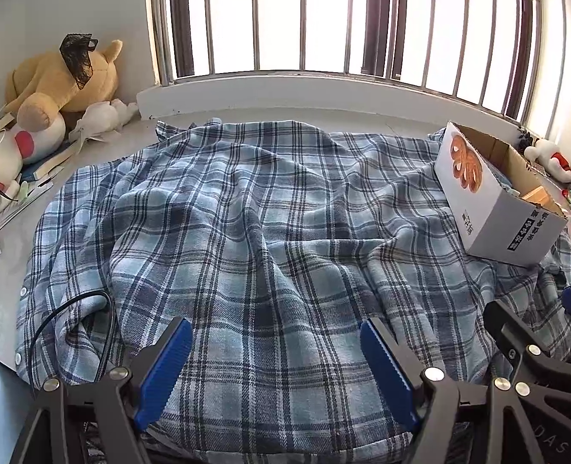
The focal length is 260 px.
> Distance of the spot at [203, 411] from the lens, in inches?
5.3 in
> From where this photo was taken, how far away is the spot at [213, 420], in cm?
13.1 cm
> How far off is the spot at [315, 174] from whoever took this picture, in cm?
34.8 cm
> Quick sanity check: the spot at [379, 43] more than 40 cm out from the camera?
Yes
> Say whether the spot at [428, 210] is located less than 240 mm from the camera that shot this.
No
